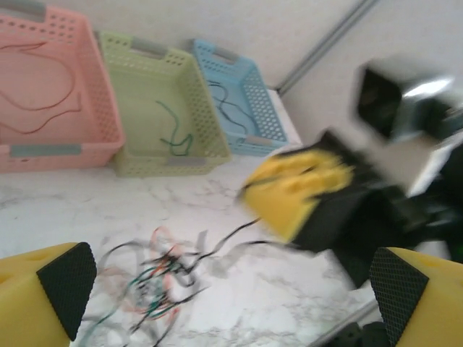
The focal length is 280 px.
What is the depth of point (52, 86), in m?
0.50
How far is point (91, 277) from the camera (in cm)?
9.6
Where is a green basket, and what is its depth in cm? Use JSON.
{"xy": [176, 139], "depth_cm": 60.7}
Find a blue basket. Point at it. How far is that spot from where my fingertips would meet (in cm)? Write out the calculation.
Where the fingertips would meet: at (233, 261), depth: about 9.5 cm
Blue basket: at (247, 113), depth: about 80.6 cm
Forward = object depth - fingertip depth = 80.6 - 9.5 = 71.1 cm
Right of the fingertips: about 4.7 cm
Down from the fingertips: about -19.8 cm
Total distance = sqrt(forward^2 + right^2 + down^2) = sqrt(71.1^2 + 4.7^2 + (-19.8)^2) = 74.0 cm
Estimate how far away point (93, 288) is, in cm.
38.8
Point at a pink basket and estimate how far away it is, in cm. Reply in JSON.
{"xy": [60, 122], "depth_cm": 47.5}
